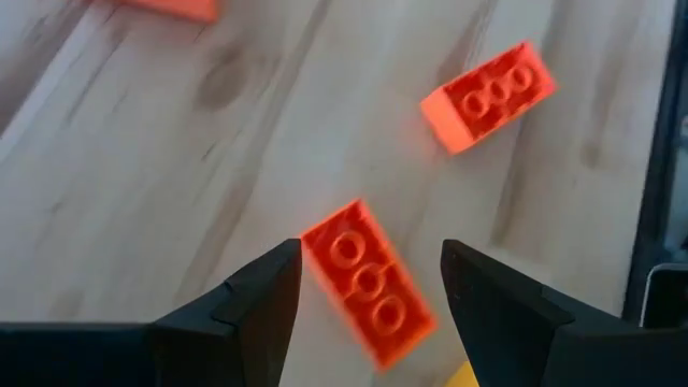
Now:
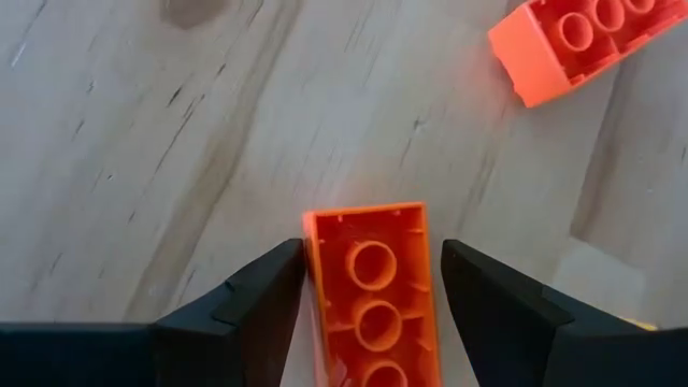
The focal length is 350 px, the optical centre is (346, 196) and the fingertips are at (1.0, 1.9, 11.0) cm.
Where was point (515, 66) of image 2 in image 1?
[438, 127]
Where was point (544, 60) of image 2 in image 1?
[455, 124]
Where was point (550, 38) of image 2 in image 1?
[459, 109]
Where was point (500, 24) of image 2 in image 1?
[426, 99]
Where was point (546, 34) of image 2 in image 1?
[456, 107]
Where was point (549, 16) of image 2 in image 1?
[458, 95]
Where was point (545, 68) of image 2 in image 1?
[456, 129]
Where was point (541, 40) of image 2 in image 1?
[452, 111]
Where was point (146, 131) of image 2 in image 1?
[187, 178]
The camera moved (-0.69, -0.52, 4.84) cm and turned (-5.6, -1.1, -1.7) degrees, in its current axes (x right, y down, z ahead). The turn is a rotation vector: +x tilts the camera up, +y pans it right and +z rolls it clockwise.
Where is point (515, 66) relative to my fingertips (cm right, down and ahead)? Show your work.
In image 1: (438, 127)
Lens distortion: small
With the camera's turn undone = (438, 127) rotated by (5.6, 1.1, 1.7) degrees = (450, 93)
Parallax in x = 450 − 515 = -65 px
Pixels from centre = 450 − 346 = 104 px
Depth = (focal length × move right − pixels from centre × move ahead) ÷ parallax = (350 × (-0.69) − 104 × 4.84) ÷ (-65) = (-241.5 − 503.36) ÷ (-65) = -744.86 ÷ (-65) = 11.5 cm
Right of the camera = (x − centre x) × depth ÷ focal length = (515 − 346) × 11.5 ÷ 350 = 5.6 cm
Down from the camera = (y − centre y) × depth ÷ focal length = (66 − 196) × 11.5 ÷ 350 = -4.3 cm
From the fingertips = (right, down, depth) − fingertips = (5.6, -4.3, 11.5) − (1.0, 1.9, 11.0) = (4.6, -6.2, 0.5) cm
Between the fingers? no
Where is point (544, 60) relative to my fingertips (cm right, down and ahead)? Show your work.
In image 1: (455, 124)
Lens distortion: small
With the camera's turn undone = (455, 124) rotated by (5.6, 1.1, 1.7) degrees = (468, 90)
Parallax in x = 468 − 544 = -76 px
Pixels from centre = 468 − 346 = 122 px
Depth = (focal length × move right − pixels from centre × move ahead) ÷ parallax = (350 × (-0.69) − 122 × 4.84) ÷ (-76) = (-241.5 − 590.48) ÷ (-76) = -831.98 ÷ (-76) = 10.9 cm
Right of the camera = (x − centre x) × depth ÷ focal length = (544 − 346) × 10.9 ÷ 350 = 6.2 cm
Down from the camera = (y − centre y) × depth ÷ focal length = (60 − 196) × 10.9 ÷ 350 = -4.2 cm
From the fingertips = (right, down, depth) − fingertips = (6.2, -4.2, 10.9) − (1.0, 1.9, 11.0) = (5.2, -6.1, -0.1) cm
Between the fingers? no
